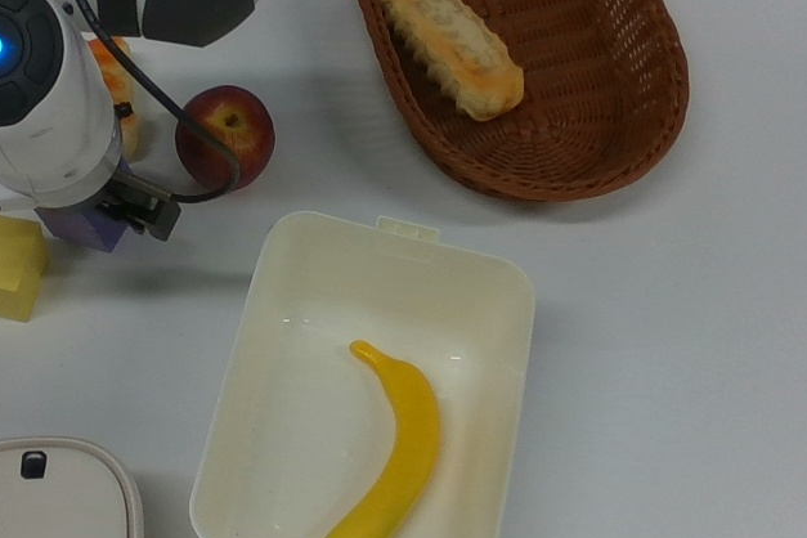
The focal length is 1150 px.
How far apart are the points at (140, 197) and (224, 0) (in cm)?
21.1
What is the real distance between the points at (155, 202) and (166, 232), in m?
0.047
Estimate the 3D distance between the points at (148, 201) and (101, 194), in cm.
4.5
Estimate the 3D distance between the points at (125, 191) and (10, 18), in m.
0.254
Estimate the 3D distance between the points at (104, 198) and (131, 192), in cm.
2.9
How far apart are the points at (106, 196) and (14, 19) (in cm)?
22.7
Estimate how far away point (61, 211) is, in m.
0.761
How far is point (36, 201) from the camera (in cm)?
70.4
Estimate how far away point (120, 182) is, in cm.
78.2
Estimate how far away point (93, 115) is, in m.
0.609
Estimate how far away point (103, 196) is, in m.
0.762
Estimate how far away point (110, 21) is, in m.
0.624
